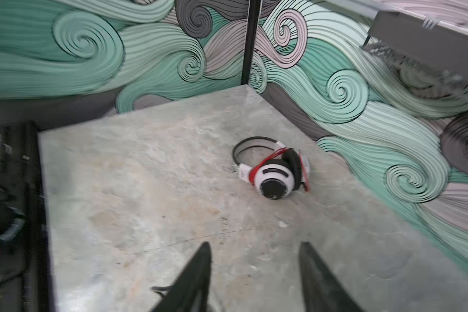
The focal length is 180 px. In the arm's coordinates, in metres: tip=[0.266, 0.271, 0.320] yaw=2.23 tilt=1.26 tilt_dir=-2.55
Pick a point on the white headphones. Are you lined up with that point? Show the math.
White headphones: pixel (271, 176)
Spot straight below the gripper: below the picture
Gap right in the picture ≈ 0.092 m
Gap up in the picture ≈ 0.223 m
Picture right, in the arm's axes = (cos(yaw), sin(yaw)) = (cos(2.23), sin(2.23)) = (-0.612, 0.790)
Picture up, in the arm's axes = (-sin(yaw), cos(yaw)) = (-0.790, -0.612)
Move = gap right × picture right + gap up × picture up = 0.092 × (-0.612, 0.790) + 0.223 × (-0.790, -0.612) = (-0.232, -0.064) m
Target = tip + move = (0.266, 0.271) + (-0.232, -0.064) = (0.034, 0.207) m
Length of the move = √((-0.232)² + (-0.064)²) = 0.241 m
Lined up (within 0.02 m)? 0.241 ≥ 0.02, so no
